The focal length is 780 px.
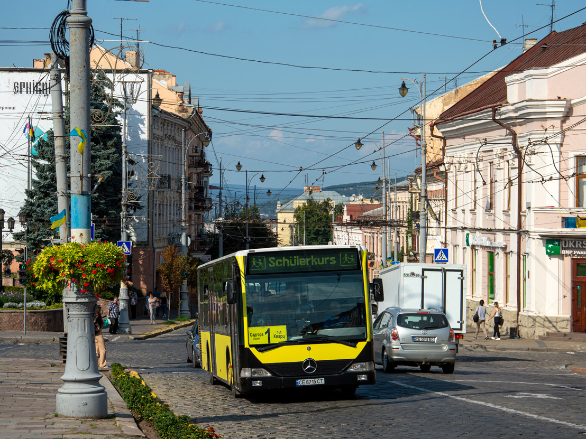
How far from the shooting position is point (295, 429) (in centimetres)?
1080

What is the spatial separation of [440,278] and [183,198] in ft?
78.9

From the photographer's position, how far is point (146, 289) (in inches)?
2158

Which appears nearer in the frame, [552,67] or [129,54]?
[552,67]

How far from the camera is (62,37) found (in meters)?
13.8

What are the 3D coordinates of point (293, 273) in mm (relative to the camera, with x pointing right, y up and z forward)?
(14, -963, 13883)

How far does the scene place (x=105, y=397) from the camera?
1061cm

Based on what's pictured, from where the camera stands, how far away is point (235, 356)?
13.9 m

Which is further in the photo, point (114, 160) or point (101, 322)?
point (114, 160)

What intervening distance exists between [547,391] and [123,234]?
25615 mm

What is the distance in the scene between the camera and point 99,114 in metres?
36.6

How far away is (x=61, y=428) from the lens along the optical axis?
9.69 m

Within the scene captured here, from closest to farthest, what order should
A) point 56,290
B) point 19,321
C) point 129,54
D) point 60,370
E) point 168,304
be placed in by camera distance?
point 56,290 → point 60,370 → point 19,321 → point 168,304 → point 129,54

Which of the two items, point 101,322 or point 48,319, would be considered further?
point 48,319

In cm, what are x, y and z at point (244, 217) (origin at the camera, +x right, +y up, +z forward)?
(-474, 15, 7538)

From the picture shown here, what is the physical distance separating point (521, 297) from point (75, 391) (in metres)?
28.3

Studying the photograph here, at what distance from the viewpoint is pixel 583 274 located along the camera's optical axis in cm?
3332

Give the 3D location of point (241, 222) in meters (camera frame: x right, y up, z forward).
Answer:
(-4.15, -0.22, 63.29)

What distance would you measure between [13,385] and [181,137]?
58.0 meters

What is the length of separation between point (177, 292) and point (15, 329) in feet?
103

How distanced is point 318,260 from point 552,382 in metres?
7.38

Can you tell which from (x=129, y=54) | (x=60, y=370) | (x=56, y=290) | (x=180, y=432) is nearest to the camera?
(x=180, y=432)

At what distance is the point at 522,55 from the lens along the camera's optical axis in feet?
150
